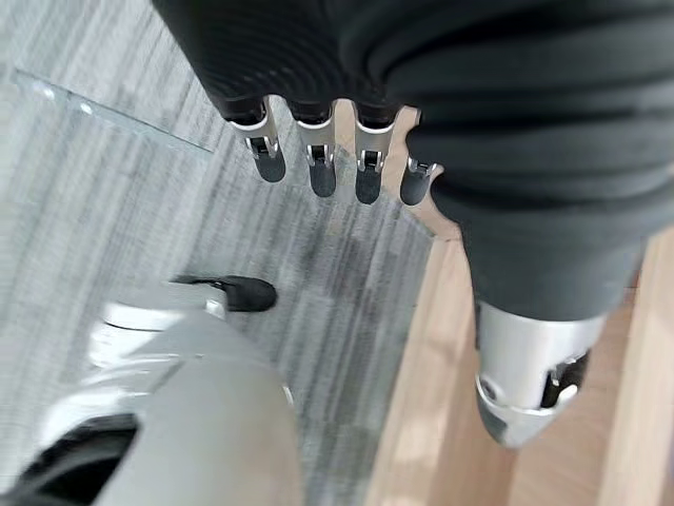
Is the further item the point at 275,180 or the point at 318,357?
the point at 318,357

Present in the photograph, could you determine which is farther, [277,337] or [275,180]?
[277,337]

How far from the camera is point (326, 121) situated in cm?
14.4

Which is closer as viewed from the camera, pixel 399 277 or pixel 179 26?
pixel 179 26

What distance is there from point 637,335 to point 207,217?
650mm

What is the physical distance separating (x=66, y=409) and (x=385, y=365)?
0.632 m

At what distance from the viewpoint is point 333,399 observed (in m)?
0.688

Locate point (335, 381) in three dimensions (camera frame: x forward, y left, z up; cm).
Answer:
(69.0, 1.8, -22.9)

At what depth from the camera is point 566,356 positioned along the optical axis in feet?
0.230

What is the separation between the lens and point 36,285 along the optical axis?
1.684ft

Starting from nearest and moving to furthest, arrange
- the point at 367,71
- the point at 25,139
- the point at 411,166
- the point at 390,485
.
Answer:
the point at 367,71 < the point at 411,166 < the point at 25,139 < the point at 390,485

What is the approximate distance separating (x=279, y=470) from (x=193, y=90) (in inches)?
25.60

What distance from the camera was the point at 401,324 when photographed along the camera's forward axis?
2.443ft

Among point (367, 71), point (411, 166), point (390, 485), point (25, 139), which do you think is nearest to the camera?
point (367, 71)

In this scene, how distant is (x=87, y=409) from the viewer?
0.153 metres

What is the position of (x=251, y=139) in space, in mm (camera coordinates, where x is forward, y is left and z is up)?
(146, 41, 58)

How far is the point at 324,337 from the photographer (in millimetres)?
681

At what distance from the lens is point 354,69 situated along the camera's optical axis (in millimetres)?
68

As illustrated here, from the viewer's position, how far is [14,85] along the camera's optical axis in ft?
1.648

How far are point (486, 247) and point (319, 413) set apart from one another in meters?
0.685

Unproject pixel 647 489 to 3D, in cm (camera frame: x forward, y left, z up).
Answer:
(37.0, -34.6, -24.9)

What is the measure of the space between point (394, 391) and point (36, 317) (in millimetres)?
659

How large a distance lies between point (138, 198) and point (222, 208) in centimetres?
13.4
